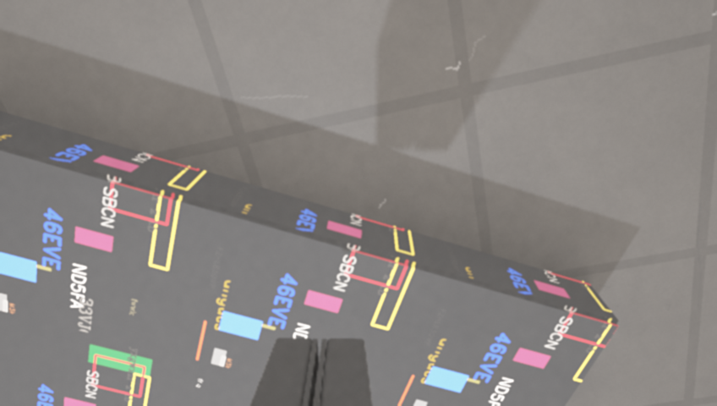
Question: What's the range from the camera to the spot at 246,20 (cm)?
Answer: 10.2 cm.

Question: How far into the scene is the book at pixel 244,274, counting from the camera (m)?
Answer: 0.108 m.

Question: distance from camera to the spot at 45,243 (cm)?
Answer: 10.6 cm.

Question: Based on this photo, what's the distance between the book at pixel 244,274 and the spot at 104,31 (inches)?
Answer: 2.5 in.

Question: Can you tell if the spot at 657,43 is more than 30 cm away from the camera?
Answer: Nope.

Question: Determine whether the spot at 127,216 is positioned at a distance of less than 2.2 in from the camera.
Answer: Nope.

